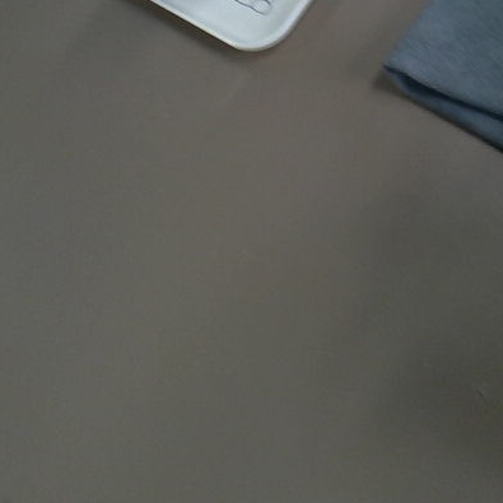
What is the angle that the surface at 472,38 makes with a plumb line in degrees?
88 degrees
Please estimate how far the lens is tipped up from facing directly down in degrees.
24 degrees
